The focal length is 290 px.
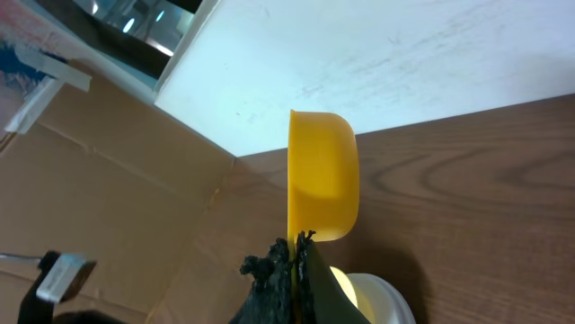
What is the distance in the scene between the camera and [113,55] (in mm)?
874

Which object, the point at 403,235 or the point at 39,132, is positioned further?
the point at 39,132

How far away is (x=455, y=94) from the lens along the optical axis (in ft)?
1.302

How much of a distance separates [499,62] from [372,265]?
29.7 centimetres

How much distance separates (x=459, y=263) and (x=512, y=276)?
50mm

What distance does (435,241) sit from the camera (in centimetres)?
35.7

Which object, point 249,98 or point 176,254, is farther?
point 176,254

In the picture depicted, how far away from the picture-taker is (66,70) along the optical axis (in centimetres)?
86.2

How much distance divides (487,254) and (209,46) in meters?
0.533

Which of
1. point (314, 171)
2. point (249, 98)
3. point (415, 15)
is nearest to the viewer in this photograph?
point (314, 171)

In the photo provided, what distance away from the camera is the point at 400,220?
41.2cm

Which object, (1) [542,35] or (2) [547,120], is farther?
(2) [547,120]

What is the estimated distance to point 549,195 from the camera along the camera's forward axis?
0.959 ft

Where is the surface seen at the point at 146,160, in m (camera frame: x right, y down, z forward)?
(-0.456, 0.001, 0.961)

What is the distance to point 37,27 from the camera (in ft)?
2.730

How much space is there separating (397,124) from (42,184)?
3.087ft

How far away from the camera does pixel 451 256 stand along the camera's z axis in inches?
13.09

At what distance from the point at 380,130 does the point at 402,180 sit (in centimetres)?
13.4

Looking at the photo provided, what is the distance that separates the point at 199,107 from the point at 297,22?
50.6 cm

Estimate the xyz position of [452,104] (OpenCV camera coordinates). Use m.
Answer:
(0.241, -0.080, 0.417)

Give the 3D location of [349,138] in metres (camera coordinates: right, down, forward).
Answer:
(0.026, -0.009, 0.118)

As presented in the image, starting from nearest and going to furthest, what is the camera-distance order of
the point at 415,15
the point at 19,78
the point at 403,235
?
1. the point at 415,15
2. the point at 403,235
3. the point at 19,78

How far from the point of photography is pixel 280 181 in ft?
2.452
